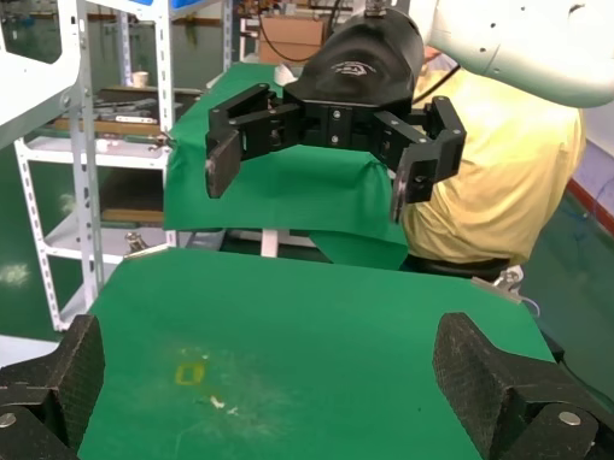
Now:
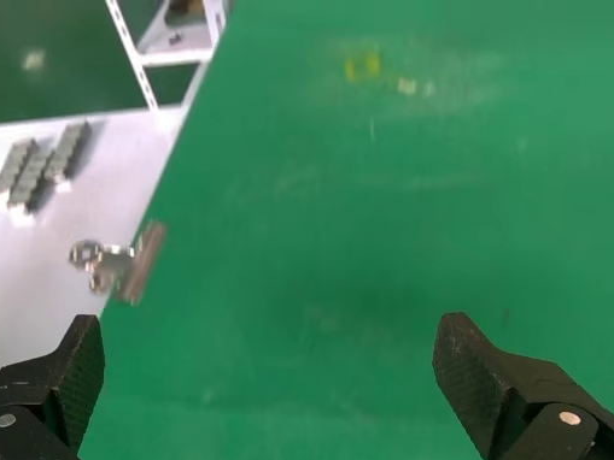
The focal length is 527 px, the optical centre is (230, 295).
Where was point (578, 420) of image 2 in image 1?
on the gripper
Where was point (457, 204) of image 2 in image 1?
out of view
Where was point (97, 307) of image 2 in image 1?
out of view
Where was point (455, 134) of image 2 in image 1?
out of view
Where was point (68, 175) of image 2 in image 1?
out of view
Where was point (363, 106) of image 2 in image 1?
[179, 415]
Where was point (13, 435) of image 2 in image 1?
on the gripper
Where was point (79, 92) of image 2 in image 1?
out of view
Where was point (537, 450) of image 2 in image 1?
on the gripper
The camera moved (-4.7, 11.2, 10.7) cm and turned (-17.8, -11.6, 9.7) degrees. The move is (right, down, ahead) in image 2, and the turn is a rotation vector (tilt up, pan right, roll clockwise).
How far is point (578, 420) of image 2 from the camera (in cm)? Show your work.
Match in image 1: it moves with the camera, so can't triangulate
Depth ≈ 10.3 cm
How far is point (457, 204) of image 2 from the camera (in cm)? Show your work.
Match in image 1: out of view, so can't triangulate
Depth ≈ 35.7 cm
